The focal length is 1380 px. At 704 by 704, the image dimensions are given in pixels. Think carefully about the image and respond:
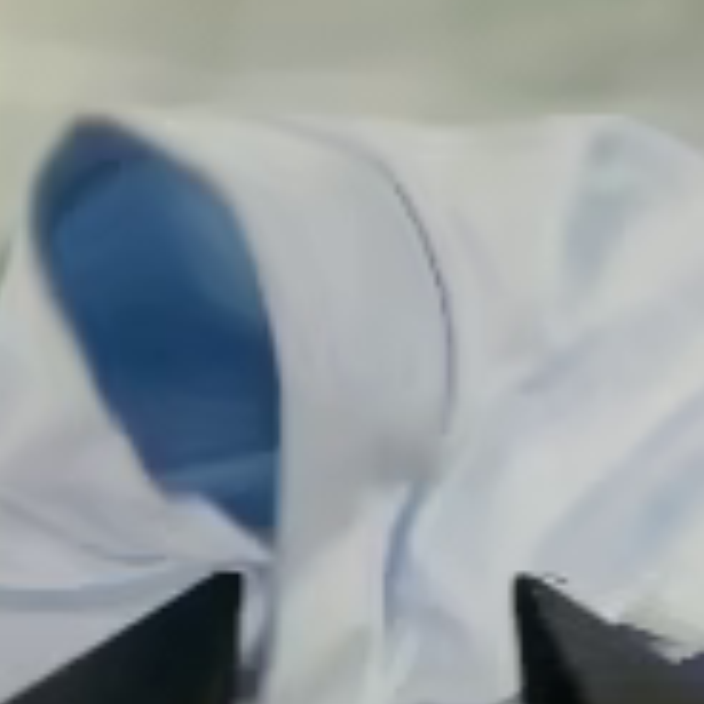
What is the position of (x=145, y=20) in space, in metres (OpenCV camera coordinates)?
(-0.034, -0.055, 0.230)

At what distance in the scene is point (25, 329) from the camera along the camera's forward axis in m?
0.232

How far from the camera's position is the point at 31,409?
233 millimetres

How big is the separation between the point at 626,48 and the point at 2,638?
16.3cm

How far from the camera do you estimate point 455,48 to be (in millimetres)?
256

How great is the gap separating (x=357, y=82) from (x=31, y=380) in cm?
7.8

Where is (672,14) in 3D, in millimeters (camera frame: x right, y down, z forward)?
(64, -67, 275)

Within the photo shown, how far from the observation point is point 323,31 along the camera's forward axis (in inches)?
9.60

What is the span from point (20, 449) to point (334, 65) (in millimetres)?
87

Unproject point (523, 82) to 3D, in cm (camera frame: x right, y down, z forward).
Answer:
(3.3, -5.1, 26.4)

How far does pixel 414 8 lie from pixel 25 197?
78mm

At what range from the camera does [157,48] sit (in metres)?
0.232

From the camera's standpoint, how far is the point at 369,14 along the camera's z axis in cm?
24.7

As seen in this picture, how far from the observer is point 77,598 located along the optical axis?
24.3cm

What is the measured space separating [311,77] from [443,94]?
2.7 cm

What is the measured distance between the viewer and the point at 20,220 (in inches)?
9.02

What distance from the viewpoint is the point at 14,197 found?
228 mm
